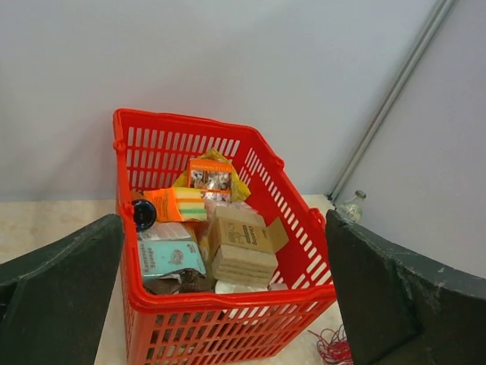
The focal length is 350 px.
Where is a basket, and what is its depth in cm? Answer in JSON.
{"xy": [178, 331], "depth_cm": 44.5}
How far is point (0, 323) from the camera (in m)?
0.069
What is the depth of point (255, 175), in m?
0.748
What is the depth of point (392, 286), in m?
0.088
